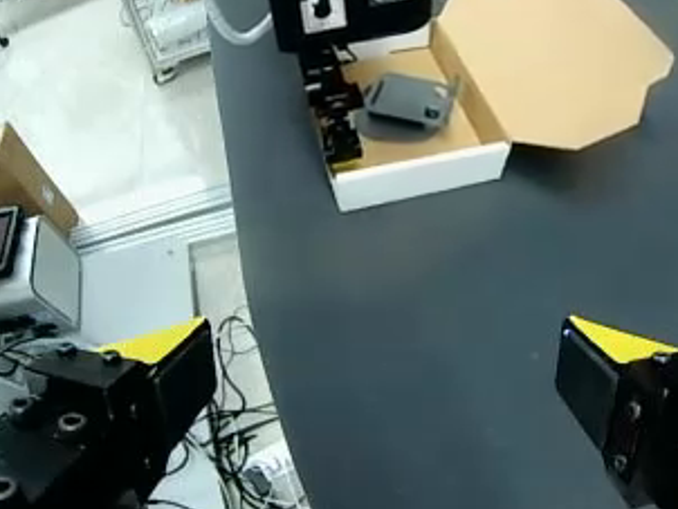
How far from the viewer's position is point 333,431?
29.6 cm

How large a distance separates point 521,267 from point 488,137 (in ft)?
0.40

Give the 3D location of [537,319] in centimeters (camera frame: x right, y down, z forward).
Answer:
(13.9, 5.1, 31.6)

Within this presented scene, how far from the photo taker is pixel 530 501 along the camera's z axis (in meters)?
0.26

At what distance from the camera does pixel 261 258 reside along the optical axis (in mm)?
366

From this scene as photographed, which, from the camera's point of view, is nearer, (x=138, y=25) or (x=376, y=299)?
(x=376, y=299)

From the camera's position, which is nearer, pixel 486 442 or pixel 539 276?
pixel 486 442

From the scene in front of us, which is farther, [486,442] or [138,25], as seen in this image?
[138,25]

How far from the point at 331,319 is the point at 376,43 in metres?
0.30

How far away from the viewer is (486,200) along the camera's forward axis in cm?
37.1

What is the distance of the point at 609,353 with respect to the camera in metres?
0.09

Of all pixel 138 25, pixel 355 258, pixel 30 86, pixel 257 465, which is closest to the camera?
pixel 355 258

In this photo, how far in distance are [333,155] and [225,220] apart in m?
0.99

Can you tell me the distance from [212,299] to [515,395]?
1009mm

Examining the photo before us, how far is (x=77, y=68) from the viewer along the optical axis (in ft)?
6.13

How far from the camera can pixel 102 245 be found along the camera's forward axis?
1.27 m

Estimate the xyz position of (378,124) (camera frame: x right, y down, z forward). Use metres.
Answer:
(0.035, -0.116, 0.412)

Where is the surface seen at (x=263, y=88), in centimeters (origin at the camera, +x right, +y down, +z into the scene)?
(-8.1, -17.0, 46.7)

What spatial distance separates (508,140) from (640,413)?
315 millimetres

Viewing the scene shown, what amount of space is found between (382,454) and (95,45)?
2342 millimetres

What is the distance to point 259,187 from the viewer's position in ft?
1.32

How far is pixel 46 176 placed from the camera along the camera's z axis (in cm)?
120.1

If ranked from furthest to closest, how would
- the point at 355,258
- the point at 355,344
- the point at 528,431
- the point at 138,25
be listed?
the point at 138,25, the point at 355,258, the point at 355,344, the point at 528,431
